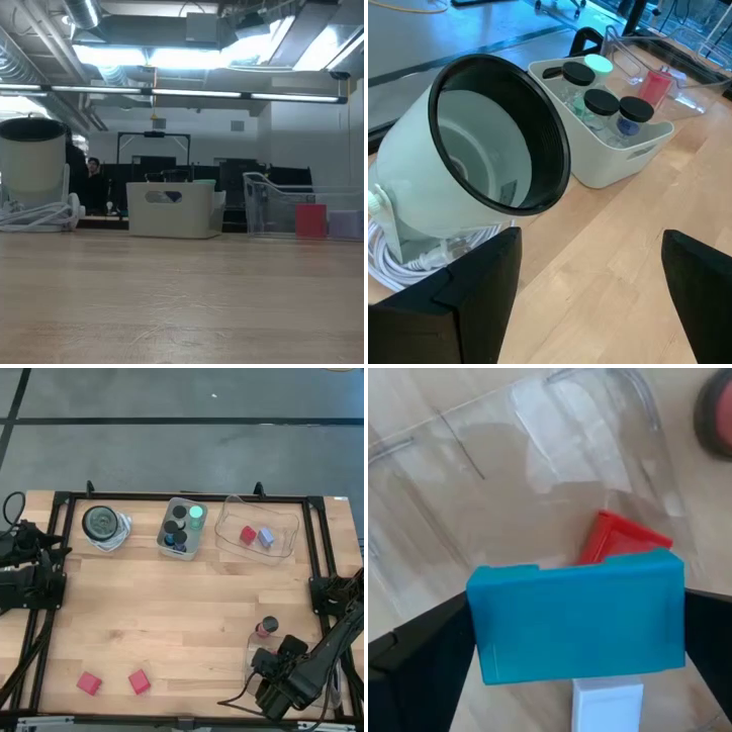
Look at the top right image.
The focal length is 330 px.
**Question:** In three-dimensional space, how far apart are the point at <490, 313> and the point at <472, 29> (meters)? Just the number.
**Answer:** 2.694

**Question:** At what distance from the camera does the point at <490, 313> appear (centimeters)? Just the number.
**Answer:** 7.5

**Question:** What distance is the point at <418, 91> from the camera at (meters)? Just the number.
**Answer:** 1.811

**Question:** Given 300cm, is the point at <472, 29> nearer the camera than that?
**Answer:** yes

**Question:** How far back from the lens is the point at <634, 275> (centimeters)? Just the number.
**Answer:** 36.5

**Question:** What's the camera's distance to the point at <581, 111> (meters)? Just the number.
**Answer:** 0.402

